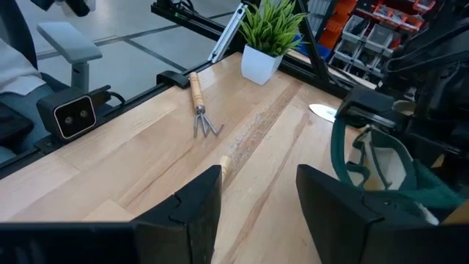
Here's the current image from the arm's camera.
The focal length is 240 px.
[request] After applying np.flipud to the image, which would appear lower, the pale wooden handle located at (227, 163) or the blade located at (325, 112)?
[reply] The blade
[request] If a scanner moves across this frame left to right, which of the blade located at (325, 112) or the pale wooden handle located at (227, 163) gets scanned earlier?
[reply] The pale wooden handle
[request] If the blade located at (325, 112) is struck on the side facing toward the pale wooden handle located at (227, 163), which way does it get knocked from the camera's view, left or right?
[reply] Right
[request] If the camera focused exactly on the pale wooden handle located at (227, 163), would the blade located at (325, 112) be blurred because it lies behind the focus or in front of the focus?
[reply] Behind the focus
